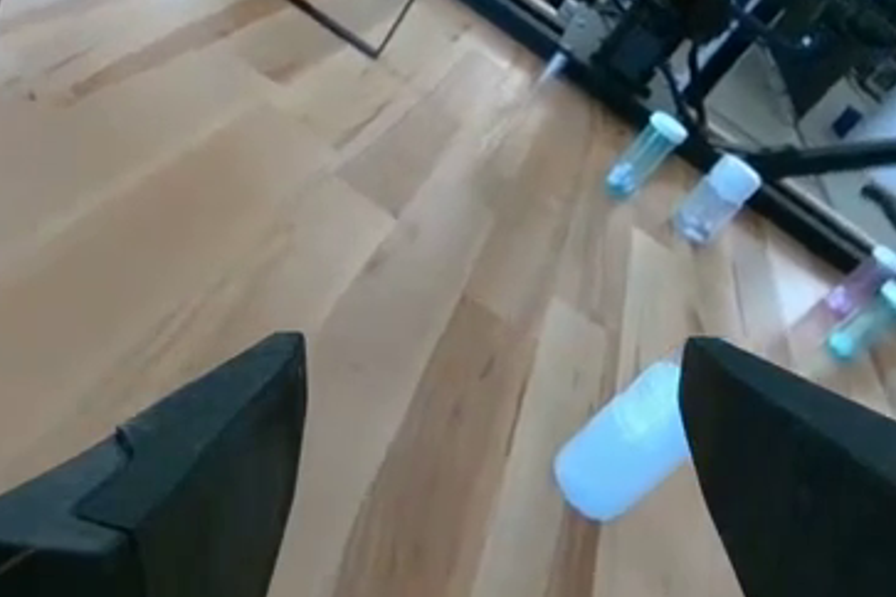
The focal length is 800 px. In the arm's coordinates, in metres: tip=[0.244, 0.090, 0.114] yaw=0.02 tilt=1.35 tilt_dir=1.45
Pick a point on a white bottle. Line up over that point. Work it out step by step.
White bottle: at (623, 442)
Going straight down, the gripper lands: below the picture
Gap right in the picture: about 0.127 m
Gap up in the picture: about 0.118 m
Picture right, in the arm's axes = (cos(yaw), sin(yaw)) = (cos(0.02), sin(0.02)) = (1.000, 0.020)
Picture up, in the arm's axes = (-sin(yaw), cos(yaw)) = (-0.020, 1.000)
Move = gap right * picture right + gap up * picture up = 0.127 * (1.000, 0.020) + 0.118 * (-0.020, 1.000) = (0.125, 0.121) m
Goal = tip + move = (0.244, 0.090) + (0.125, 0.121) = (0.369, 0.211) m
Length of the move = sqrt(0.125^2 + 0.121^2) = 0.174 m
Lined up before the move (within 0.02 m)? 0.174 >= 0.02, so no
